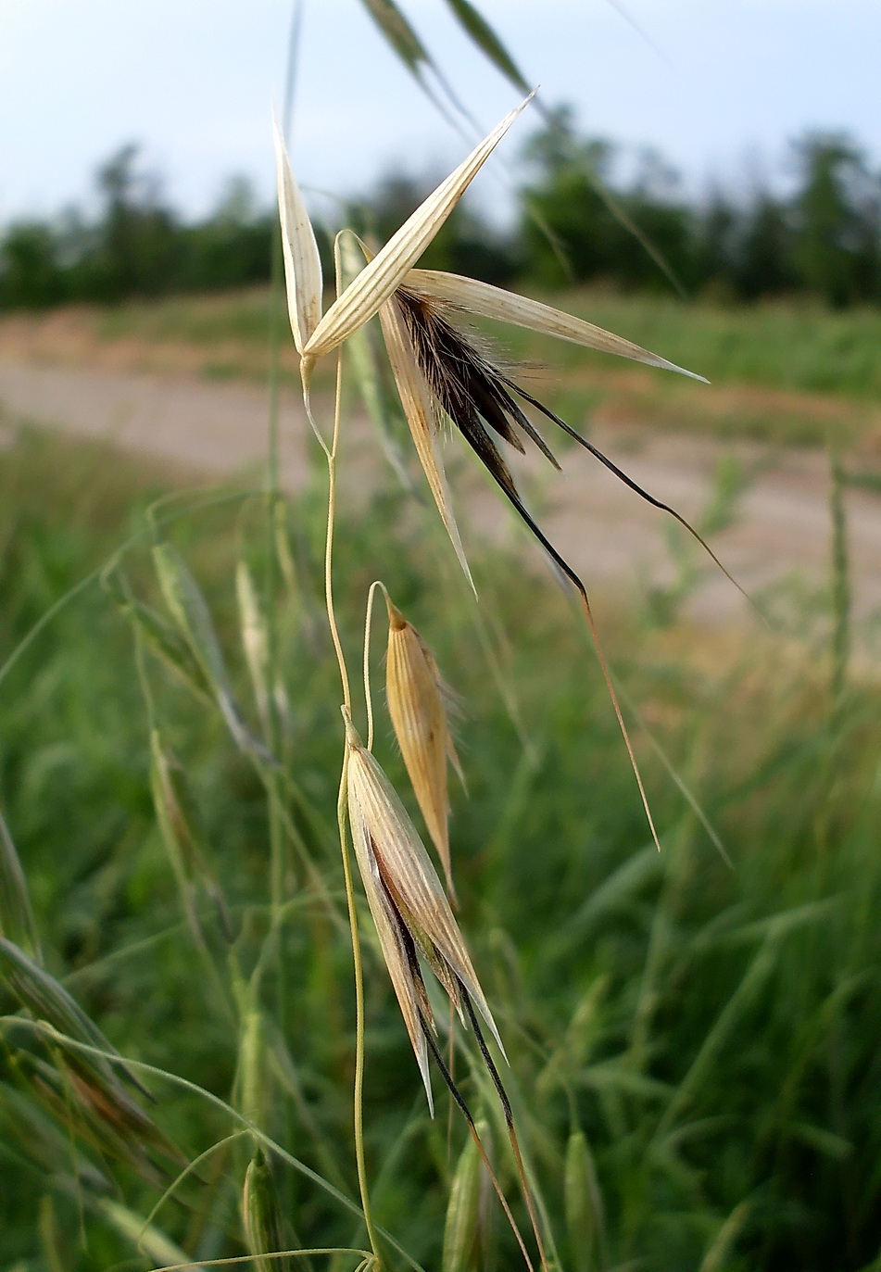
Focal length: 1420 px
length (the ripening oat seed @ x=406, y=903): 2.6cm
grip width for the ripening oat seed @ x=406, y=903: 0.5cm
